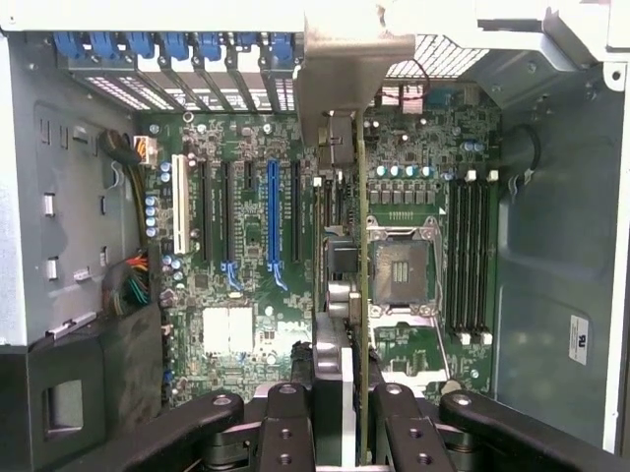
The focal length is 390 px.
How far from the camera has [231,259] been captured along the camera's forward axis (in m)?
0.345

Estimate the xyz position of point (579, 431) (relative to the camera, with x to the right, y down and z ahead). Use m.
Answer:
(0.167, 0.120, 0.242)

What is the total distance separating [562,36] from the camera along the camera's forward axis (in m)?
0.208

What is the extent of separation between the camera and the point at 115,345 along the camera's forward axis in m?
0.257

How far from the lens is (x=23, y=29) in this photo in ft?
0.638

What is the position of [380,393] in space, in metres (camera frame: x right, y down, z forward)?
(0.018, 0.042, 0.106)

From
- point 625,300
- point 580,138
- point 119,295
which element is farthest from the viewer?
point 119,295

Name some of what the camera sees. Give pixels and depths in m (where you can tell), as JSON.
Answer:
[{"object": "gpu", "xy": [361, 246]}, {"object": "processor socket", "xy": [402, 270], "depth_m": 0.357}]

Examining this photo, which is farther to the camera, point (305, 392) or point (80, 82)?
point (80, 82)

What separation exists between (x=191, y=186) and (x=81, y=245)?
111 millimetres

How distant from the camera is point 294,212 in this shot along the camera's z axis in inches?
13.59

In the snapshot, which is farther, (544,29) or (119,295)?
(119,295)

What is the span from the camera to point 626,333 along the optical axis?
21.4cm

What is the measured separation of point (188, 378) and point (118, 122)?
0.766ft

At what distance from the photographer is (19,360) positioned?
0.203 meters

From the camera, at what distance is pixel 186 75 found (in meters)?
0.248

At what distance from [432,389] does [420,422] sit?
0.309 m

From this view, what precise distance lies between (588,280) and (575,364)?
0.193ft
